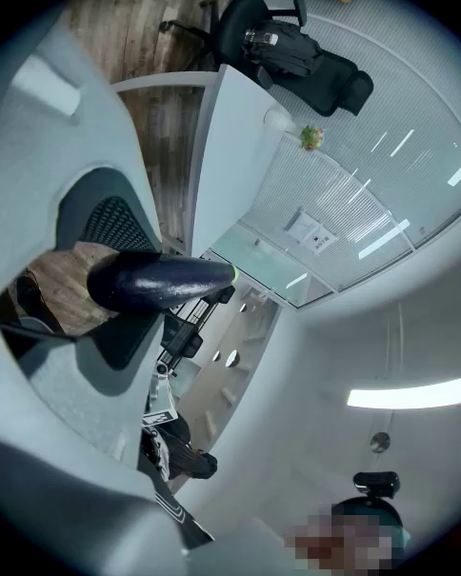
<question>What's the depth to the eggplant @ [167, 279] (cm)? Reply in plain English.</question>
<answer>It's 10 centimetres away.</answer>
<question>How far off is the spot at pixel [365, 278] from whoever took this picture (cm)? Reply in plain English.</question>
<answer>That's 137 centimetres.</answer>
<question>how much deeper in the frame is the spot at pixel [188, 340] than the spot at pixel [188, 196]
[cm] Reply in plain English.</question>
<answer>126 centimetres behind.</answer>
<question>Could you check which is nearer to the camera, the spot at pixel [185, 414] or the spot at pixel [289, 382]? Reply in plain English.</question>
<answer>The closer one is the spot at pixel [289, 382].</answer>
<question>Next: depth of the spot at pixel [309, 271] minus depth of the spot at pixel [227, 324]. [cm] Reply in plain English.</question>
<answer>That's about -369 centimetres.</answer>
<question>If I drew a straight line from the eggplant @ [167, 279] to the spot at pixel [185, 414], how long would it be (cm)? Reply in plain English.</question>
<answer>I'd say 684 centimetres.</answer>
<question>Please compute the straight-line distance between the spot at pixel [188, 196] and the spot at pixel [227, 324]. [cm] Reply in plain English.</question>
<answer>That's roughly 526 centimetres.</answer>
